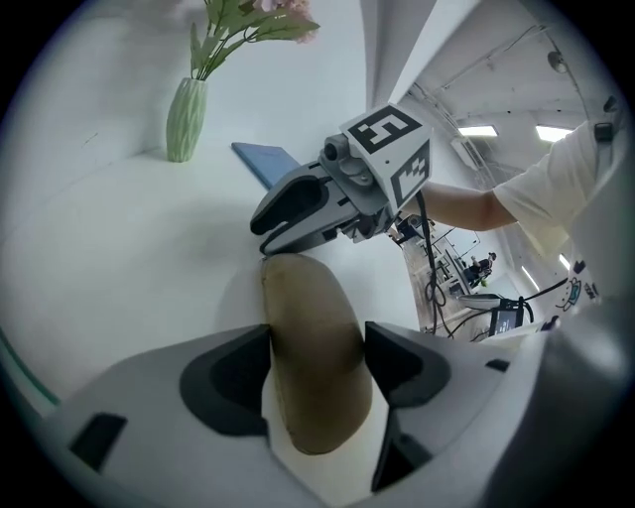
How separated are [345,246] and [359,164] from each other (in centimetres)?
18.0

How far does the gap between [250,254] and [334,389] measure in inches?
6.05

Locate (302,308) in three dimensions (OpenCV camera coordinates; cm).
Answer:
(-1.2, 4.0, 10.8)

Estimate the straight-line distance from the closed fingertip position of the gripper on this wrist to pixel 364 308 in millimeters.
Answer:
142

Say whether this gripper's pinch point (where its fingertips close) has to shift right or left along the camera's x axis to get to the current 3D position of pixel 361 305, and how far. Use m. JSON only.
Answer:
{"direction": "right", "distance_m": 0.062}

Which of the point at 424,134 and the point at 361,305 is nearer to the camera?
the point at 424,134

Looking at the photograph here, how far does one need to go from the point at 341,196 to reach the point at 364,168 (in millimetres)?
35

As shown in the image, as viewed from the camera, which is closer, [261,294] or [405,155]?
[405,155]

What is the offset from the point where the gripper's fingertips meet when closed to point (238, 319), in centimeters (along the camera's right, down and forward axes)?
(-7.9, 0.5, 0.9)

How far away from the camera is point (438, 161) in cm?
342.6

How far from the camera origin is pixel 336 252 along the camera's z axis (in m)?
0.266

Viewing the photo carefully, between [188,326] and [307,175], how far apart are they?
18.5 centimetres

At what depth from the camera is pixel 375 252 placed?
0.357 m

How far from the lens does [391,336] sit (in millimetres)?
77

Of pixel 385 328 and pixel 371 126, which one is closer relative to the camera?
pixel 385 328

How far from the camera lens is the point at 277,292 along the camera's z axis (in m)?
0.119

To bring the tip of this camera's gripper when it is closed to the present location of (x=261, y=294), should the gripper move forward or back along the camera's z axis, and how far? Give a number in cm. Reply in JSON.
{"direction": "forward", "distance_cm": 3.6}

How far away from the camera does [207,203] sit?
0.164 metres

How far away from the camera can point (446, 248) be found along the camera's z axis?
3.253m

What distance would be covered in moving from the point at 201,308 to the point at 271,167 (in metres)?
0.292

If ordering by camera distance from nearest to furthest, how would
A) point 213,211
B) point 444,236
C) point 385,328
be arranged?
1. point 385,328
2. point 213,211
3. point 444,236

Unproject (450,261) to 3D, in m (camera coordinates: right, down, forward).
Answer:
(3.094, 0.160, 2.818)

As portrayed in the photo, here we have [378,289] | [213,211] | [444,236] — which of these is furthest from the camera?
[444,236]

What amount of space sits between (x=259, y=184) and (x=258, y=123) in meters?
0.292

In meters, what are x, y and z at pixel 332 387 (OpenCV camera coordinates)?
(0.010, 0.092, 0.083)

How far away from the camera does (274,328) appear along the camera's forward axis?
0.347ft

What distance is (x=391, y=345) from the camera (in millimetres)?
75
